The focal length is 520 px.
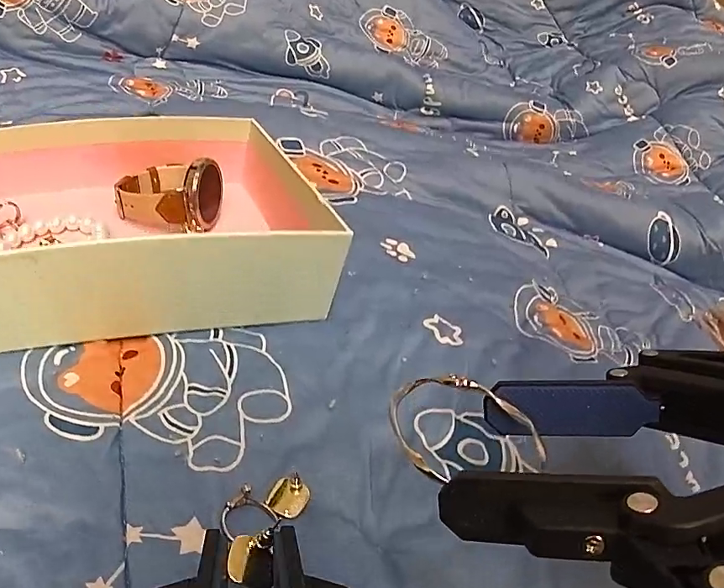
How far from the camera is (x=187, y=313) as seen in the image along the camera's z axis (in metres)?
0.205

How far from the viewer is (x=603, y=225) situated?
435 mm

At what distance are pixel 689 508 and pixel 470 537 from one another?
0.054m

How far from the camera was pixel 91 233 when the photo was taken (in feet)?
0.813

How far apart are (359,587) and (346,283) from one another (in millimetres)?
159

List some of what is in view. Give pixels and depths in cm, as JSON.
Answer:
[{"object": "watch", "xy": [184, 197], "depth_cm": 25.4}, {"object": "box", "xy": [120, 297], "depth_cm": 18.5}]

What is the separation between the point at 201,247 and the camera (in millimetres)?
189

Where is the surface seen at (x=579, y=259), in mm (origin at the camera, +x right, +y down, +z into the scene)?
(178, -36, 396)

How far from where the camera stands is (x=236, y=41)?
1.666ft

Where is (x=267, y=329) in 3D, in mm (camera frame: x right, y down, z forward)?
(-41, 15, 223)

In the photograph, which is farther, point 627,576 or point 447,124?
point 447,124

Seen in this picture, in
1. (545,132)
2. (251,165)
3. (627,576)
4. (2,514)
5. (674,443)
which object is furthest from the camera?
(545,132)

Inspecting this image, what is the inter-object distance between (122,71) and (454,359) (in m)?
0.447

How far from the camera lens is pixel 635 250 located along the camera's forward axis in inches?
17.39

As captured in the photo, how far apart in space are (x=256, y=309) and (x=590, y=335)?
215 mm

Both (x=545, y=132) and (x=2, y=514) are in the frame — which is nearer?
(x=2, y=514)

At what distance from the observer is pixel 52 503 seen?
0.412 feet

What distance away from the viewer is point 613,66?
0.579 metres
